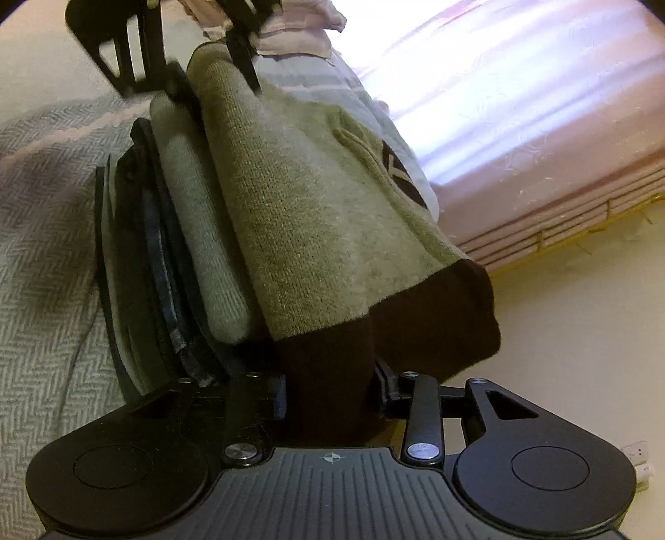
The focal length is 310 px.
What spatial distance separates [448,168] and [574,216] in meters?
0.805

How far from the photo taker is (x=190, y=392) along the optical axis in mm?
83

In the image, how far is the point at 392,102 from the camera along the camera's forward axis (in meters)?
1.458

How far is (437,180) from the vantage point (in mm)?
1634

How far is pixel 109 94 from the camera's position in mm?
320

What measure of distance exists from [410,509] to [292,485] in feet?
0.071

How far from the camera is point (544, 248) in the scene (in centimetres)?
149.0

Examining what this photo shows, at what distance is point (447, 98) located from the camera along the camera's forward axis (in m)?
1.330

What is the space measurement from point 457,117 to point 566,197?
29.91 inches

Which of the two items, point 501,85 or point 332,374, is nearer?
point 332,374

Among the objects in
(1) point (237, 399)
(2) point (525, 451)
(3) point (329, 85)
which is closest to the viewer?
(2) point (525, 451)

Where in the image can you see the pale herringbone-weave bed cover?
[45, 257]

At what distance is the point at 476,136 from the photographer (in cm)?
139.2

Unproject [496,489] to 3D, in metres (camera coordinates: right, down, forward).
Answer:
(0.032, 0.037, 0.043)

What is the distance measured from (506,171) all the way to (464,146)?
0.275 meters

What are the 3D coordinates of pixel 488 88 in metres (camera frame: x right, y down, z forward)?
(0.842, -1.054, 1.198)

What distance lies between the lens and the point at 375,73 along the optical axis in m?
1.380

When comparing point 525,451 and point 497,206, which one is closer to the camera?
point 525,451
